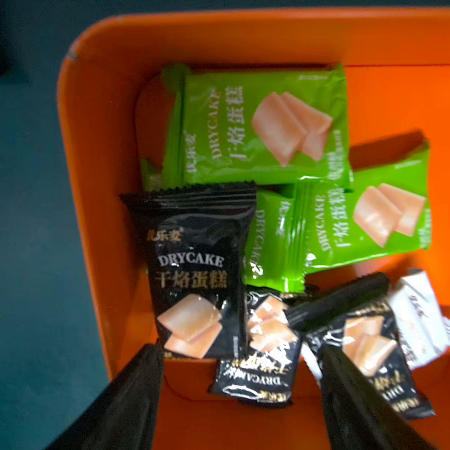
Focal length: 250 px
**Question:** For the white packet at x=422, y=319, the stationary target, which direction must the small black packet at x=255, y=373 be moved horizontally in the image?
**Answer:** Right.

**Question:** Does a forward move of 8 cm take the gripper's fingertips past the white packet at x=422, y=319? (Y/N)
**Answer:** Y.

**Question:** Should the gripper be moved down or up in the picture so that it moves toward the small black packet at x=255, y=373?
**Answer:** Down.

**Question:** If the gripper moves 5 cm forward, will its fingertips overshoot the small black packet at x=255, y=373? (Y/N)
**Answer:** Y.

